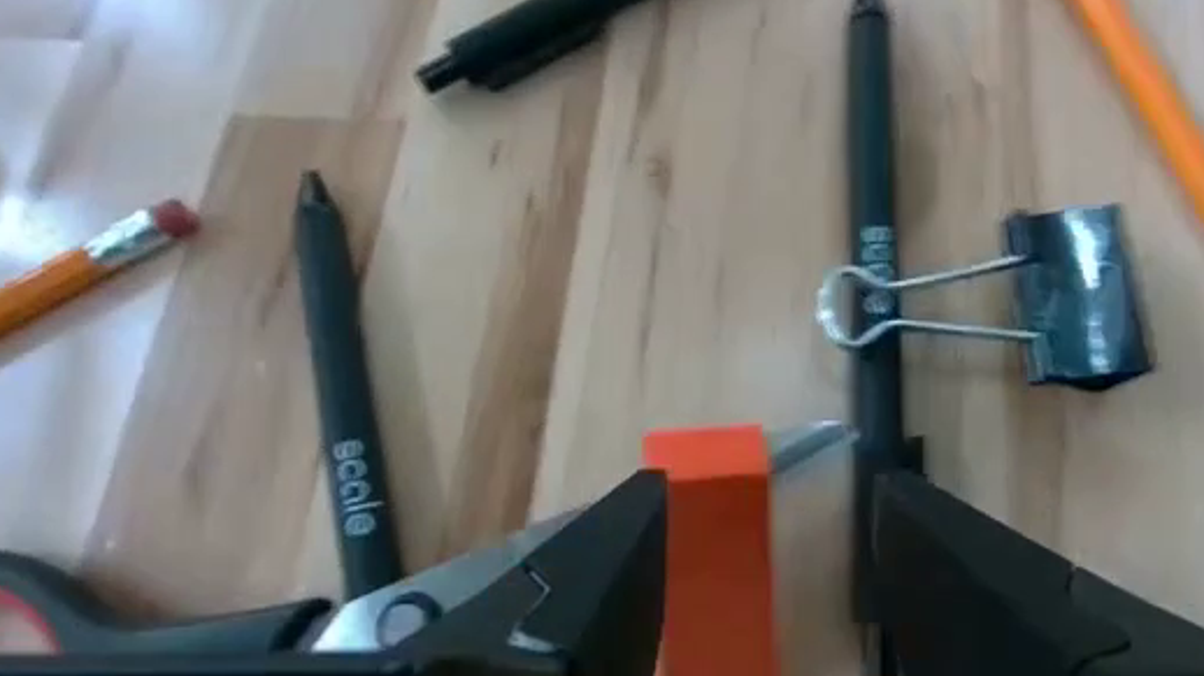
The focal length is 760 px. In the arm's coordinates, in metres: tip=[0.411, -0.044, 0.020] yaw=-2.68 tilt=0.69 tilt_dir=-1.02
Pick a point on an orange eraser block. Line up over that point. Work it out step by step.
Orange eraser block: pixel (719, 646)
Going straight down, the gripper lands at: (785, 513)
Gap right in the picture ~ -0.011 m
Gap up in the picture ~ -0.019 m
Picture right, in the arm's axes = (cos(yaw), sin(yaw)) = (cos(-2.68), sin(-2.68)) = (-0.895, -0.445)
Picture up, in the arm's axes = (-sin(yaw), cos(yaw)) = (0.445, -0.895)
Move = gap right * picture right + gap up * picture up = -0.011 * (-0.895, -0.445) + (-0.019) * (0.445, -0.895) = (0.001, 0.022) m
New position = tip + move = (0.411, -0.044) + (0.001, 0.022) = (0.412, -0.022) m
Distance to move = sqrt(0.001**2 + 0.022**2) = 0.022 m
Lined up already (within 0.02 m)? 0.022 >= 0.02, so no
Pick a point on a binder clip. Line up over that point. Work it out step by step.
Binder clip: pixel (1079, 324)
Going straight down, the gripper lands at: (785, 513)
Gap right in the picture ~ 0.053 m
Gap up in the picture ~ 0.035 m
Picture right, in the arm's axes = (cos(yaw), sin(yaw)) = (cos(-2.68), sin(-2.68)) = (-0.895, -0.445)
Picture up, in the arm's axes = (-sin(yaw), cos(yaw)) = (0.445, -0.895)
Move = gap right * picture right + gap up * picture up = 0.053 * (-0.895, -0.445) + 0.035 * (0.445, -0.895) = (-0.032, -0.055) m
New position = tip + move = (0.411, -0.044) + (-0.032, -0.055) = (0.379, -0.099) m
Distance to move = sqrt((-0.032)**2 + (-0.055)**2) = 0.064 m
Lined up already (within 0.02 m)? 0.064 >= 0.02, so no
